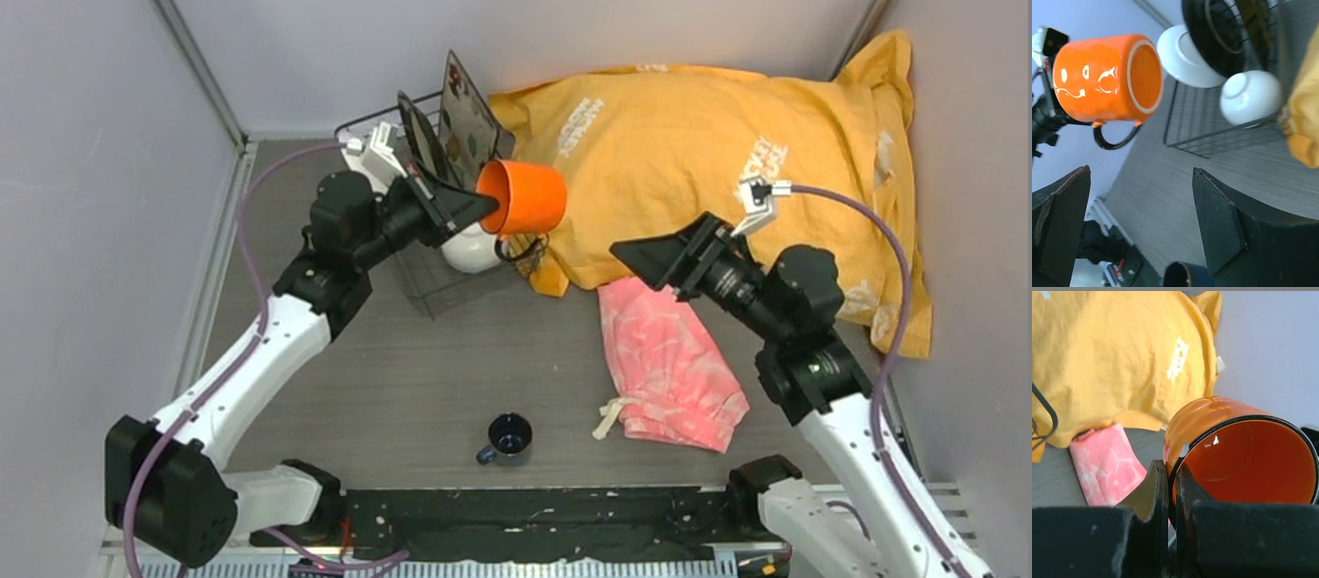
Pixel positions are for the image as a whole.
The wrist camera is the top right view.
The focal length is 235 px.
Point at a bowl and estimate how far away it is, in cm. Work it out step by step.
Location: (1250, 96)
Edges: (1220, 98), (1281, 98)
Apparent size = 1281 - 1220 = 61 px
Actual size ~ 11.3 cm
Distance from the camera = focal length * actual size / apparent size = 235 * 11.3 / 61 = 43.5 cm
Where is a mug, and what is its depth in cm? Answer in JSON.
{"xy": [1108, 77], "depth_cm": 20.2}
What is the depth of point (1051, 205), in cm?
8.7
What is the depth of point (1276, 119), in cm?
37.3
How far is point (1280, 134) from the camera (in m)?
0.419
